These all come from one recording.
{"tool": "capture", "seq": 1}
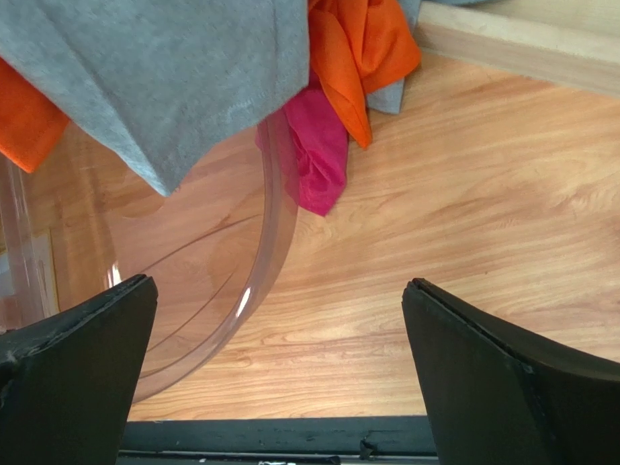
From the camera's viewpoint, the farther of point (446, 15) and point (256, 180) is point (256, 180).
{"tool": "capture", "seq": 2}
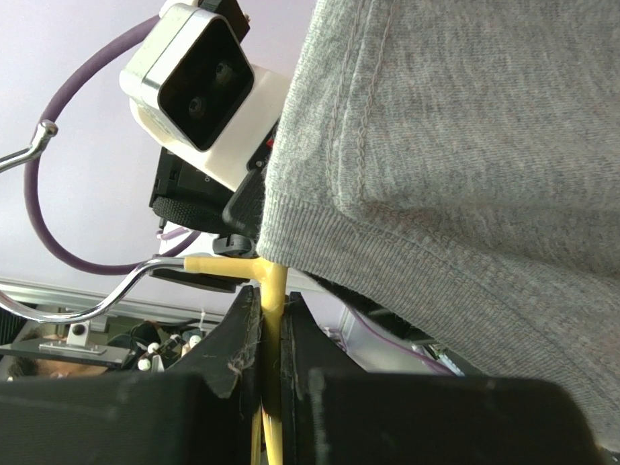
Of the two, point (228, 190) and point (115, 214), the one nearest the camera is point (228, 190).
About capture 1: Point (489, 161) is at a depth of 14.3 inches.
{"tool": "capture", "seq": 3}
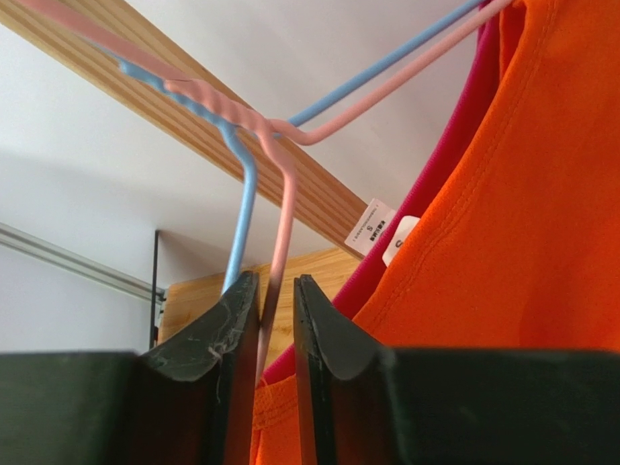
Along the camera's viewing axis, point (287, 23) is 14.7 inches out.
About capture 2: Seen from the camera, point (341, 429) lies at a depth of 1.3 inches.
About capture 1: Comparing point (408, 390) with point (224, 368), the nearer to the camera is point (408, 390).
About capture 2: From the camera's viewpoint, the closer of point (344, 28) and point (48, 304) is point (344, 28).
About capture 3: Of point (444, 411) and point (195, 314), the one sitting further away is point (195, 314).
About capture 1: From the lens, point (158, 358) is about 18.7 inches away.
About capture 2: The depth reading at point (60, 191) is 30.8 inches.
